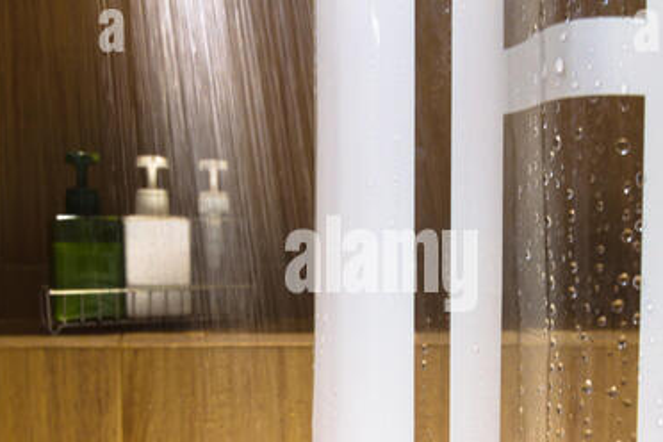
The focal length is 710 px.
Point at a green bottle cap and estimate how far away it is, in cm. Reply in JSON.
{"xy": [81, 189], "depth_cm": 83.3}
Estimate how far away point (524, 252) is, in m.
0.728
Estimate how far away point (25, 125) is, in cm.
86.1
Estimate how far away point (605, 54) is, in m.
0.661
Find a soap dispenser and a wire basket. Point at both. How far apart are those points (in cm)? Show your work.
Soap dispenser: pixel (86, 253), depth: about 82.6 cm
Wire basket: pixel (141, 307), depth: about 81.8 cm
Difference in the image plane: about 9.1 cm
Depth difference = 82.6 - 81.8 = 0.8 cm
Total distance = sqrt(difference in the image plane^2 + depth difference^2) = sqrt(9.1^2 + 0.8^2) = 9.1 cm
